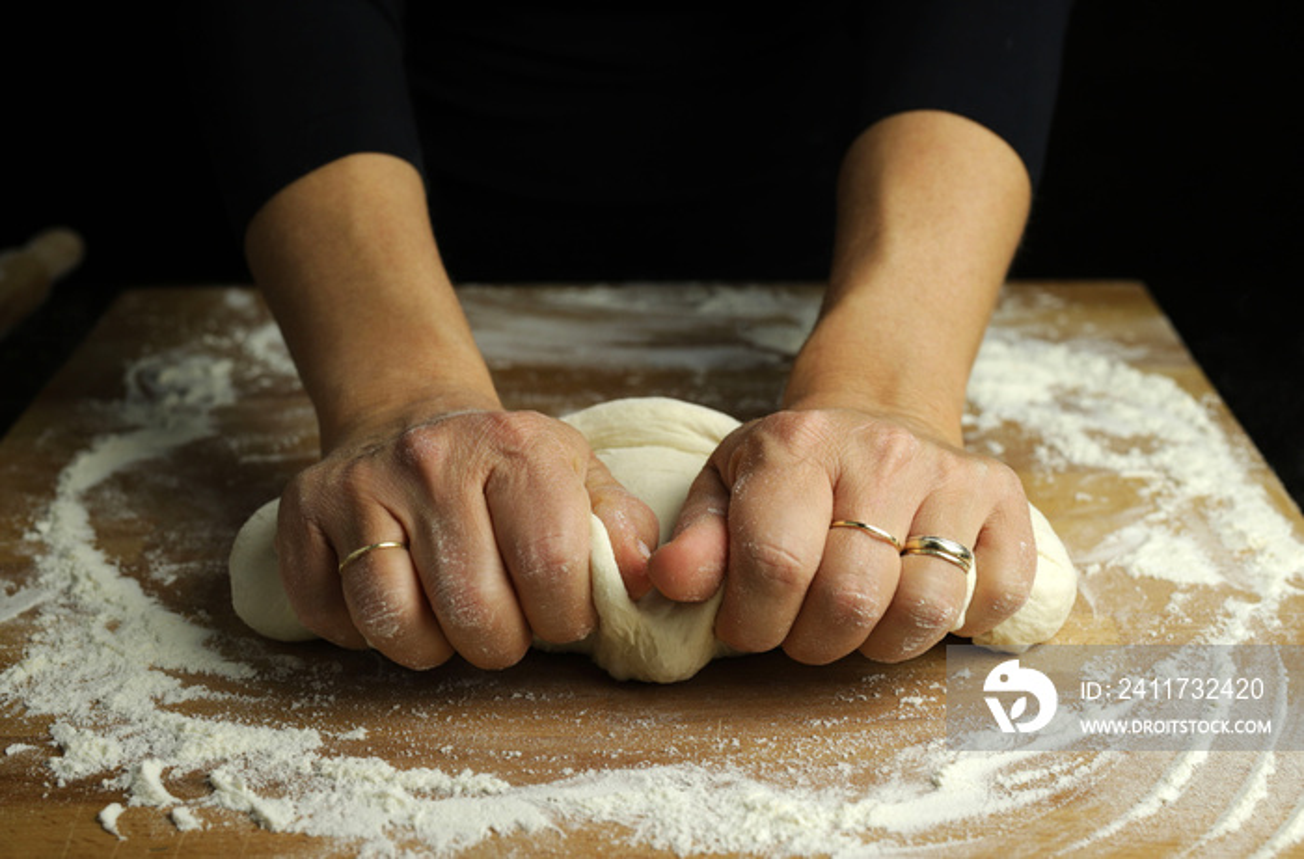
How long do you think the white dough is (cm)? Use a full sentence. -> The overall length of the white dough works out to 24.5 cm.
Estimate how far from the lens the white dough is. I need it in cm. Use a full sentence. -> In camera coordinates, the white dough has a depth of 50.8 cm.
